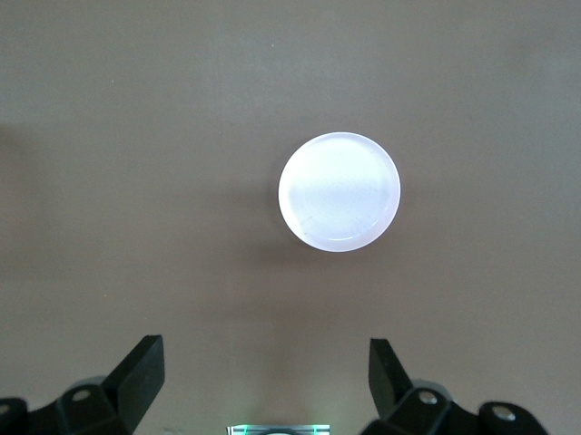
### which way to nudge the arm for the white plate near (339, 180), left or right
right

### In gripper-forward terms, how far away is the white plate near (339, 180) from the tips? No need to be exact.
39 cm

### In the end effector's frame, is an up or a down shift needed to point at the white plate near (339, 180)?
up

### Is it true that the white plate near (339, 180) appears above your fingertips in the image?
yes

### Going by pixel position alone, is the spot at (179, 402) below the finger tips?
yes

